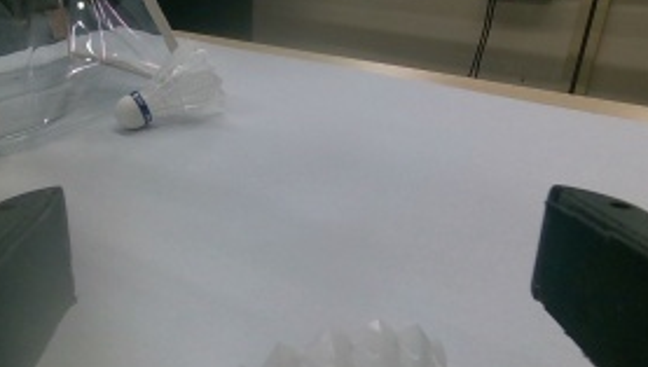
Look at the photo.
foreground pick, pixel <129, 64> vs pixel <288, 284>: pixel <288, 284>
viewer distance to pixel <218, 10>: 118.6 cm
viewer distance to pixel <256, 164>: 32.4 cm
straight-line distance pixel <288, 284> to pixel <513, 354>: 9.0 cm
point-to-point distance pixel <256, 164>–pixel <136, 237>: 9.9 cm
